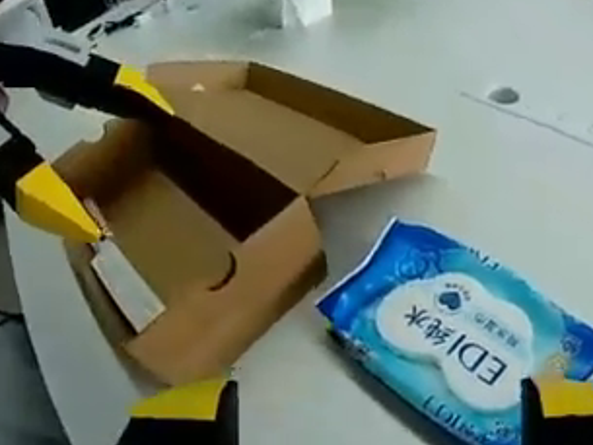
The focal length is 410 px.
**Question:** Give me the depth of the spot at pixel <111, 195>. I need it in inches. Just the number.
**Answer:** 18.5

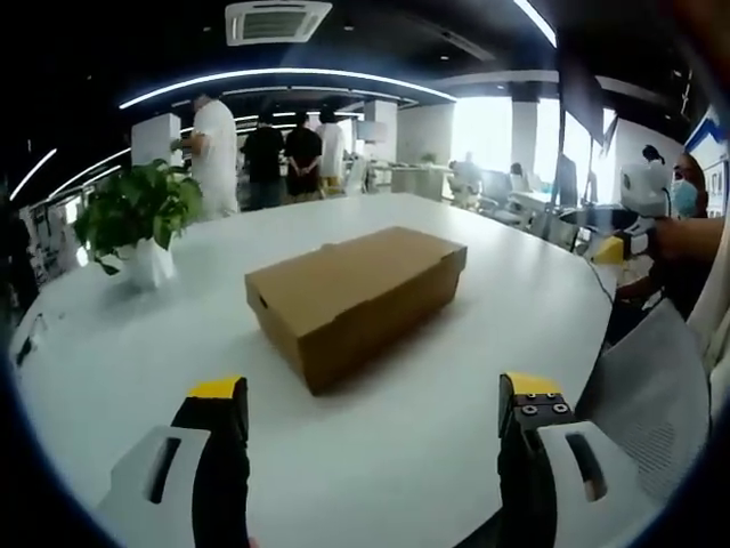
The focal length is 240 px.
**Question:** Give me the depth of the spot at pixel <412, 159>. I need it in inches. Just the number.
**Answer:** 230.2

